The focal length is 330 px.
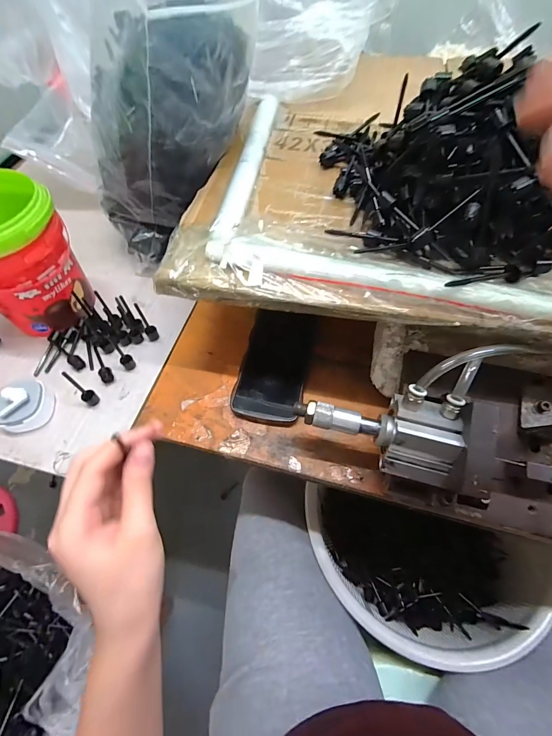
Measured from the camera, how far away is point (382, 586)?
497 millimetres

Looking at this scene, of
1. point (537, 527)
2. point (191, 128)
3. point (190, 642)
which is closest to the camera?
point (537, 527)

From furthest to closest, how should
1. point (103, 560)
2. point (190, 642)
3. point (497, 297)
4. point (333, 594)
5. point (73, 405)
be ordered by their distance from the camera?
point (190, 642) > point (333, 594) > point (73, 405) > point (497, 297) > point (103, 560)

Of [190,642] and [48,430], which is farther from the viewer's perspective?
[190,642]

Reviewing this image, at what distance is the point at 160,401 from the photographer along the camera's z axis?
38.5 centimetres

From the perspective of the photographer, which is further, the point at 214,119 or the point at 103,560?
the point at 214,119

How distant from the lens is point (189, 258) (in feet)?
1.017

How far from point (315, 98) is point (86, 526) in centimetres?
57.6

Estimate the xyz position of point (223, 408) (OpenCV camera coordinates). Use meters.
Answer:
(-0.061, 0.047, 0.377)

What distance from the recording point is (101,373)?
0.393 meters

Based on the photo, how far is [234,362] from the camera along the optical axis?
40.7cm

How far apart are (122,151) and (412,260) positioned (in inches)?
13.01

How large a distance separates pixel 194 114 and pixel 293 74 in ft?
0.672

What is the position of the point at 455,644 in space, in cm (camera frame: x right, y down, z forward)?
(23.5, 36.2, 42.8)

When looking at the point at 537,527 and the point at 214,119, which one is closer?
the point at 537,527

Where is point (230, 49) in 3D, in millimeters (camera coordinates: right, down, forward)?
(-44, -311, 318)

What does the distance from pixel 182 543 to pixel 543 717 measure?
2.788 ft

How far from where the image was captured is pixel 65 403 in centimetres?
38.5

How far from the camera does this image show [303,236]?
321mm

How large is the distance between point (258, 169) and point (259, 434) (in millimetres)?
300

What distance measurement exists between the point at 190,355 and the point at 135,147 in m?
0.232

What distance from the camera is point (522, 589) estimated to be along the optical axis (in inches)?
18.63

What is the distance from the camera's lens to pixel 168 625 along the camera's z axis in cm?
87.8
